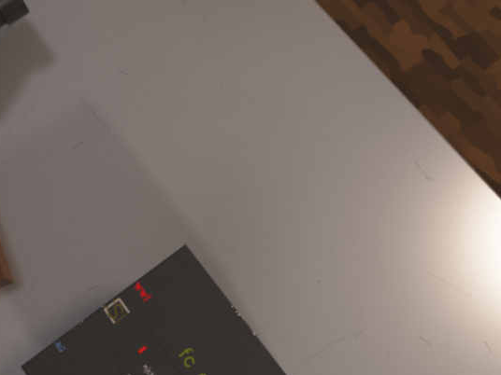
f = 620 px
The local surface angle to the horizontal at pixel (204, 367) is 0°.
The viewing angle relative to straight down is 18°.
